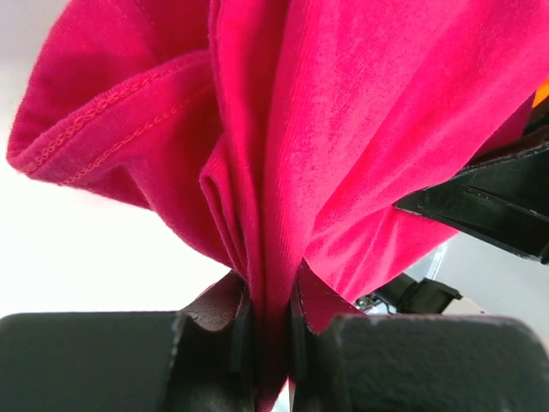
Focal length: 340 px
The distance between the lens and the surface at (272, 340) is 9.6 centimeters.
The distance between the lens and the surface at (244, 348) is 7.2 centimeters.
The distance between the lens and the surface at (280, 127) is 9.2 centimeters.
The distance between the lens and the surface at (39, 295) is 24.1 centimeters.
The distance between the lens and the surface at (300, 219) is 9.7 centimeters.
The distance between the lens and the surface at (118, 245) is 26.6 centimeters.
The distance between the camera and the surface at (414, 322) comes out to 3.3 centimeters.
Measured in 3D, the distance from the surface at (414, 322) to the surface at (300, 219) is 6.5 centimeters.
